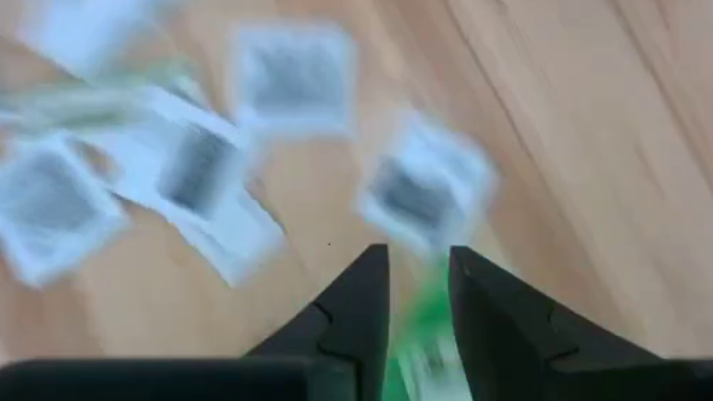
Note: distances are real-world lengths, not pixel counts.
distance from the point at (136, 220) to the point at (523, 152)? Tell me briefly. Best guess: 0.180 m.
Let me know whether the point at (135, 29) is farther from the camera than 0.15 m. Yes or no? yes
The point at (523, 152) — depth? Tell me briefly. Somewhere near 0.217 m.
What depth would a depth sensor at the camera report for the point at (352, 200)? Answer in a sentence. Its depth is about 0.215 m.
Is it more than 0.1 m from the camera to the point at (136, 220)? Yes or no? yes
